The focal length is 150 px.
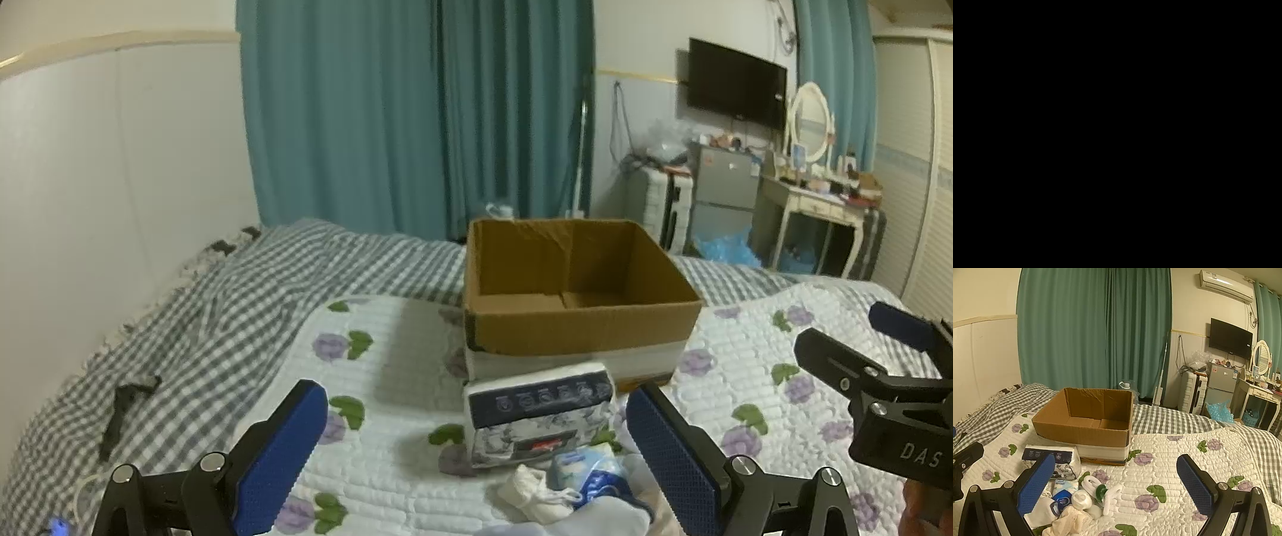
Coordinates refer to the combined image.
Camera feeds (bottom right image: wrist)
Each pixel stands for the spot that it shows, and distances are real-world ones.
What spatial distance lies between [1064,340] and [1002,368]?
27.06 inches

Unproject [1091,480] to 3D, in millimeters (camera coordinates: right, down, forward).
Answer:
(-53, 156, 261)

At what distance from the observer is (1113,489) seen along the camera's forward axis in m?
0.238

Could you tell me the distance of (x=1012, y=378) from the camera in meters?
0.720

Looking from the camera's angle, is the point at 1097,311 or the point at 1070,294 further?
the point at 1097,311

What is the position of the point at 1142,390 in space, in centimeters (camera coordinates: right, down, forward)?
(38.5, -17.7, 221.0)

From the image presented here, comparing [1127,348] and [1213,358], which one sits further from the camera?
[1127,348]

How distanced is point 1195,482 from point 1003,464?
1.421ft

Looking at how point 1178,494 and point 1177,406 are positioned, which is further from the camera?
point 1177,406

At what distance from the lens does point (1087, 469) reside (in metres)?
0.310

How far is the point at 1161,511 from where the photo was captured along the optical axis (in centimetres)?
20.6

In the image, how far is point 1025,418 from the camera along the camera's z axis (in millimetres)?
449

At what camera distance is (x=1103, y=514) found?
0.678 feet

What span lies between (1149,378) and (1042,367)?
1548 millimetres

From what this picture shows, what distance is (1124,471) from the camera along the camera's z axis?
0.296 m

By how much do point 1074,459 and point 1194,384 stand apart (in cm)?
162.5

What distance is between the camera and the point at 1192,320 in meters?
1.589
